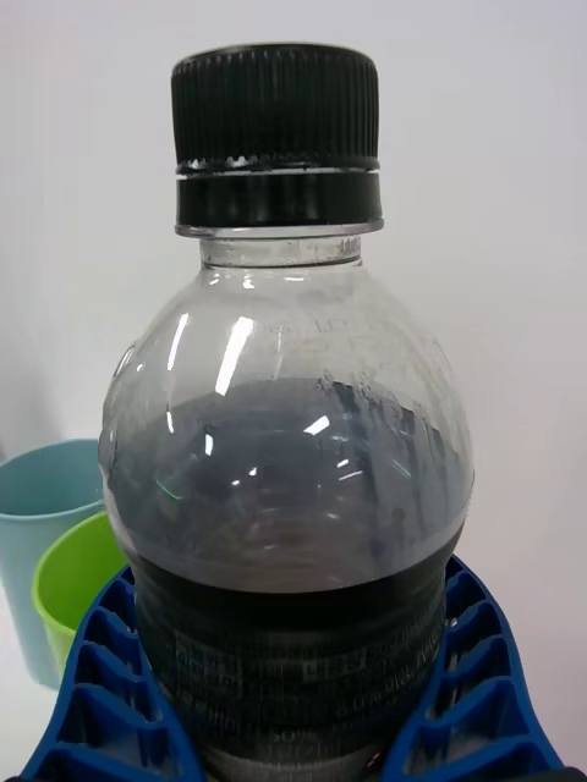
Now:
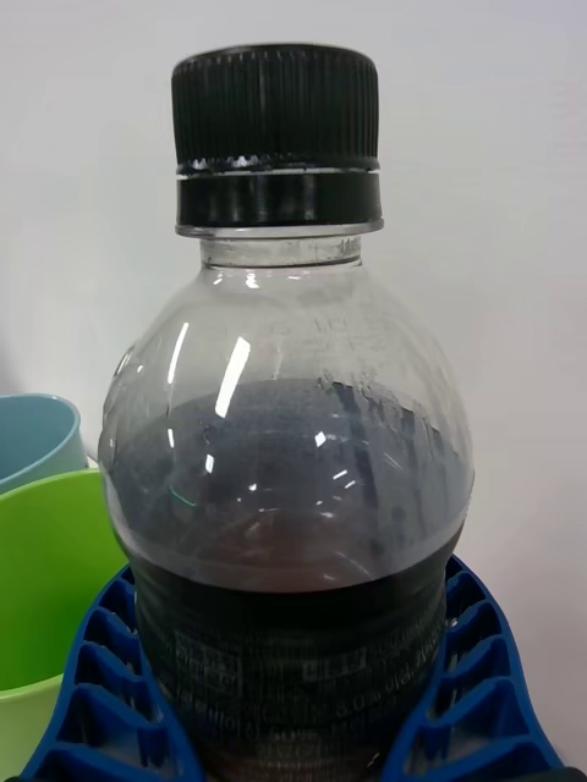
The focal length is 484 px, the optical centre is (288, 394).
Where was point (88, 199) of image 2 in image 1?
[158, 287]
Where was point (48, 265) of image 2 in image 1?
[110, 333]
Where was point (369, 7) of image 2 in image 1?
[387, 197]
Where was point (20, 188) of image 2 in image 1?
[95, 271]
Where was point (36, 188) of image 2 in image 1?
[110, 273]
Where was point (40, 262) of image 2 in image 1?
[103, 329]
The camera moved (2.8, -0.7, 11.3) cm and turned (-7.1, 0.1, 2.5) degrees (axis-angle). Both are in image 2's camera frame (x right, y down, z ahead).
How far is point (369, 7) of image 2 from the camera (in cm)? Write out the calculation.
Same point in image 1: (387, 197)
Lens distortion: too large to triangulate
Depth by eye ≈ 23.9 cm
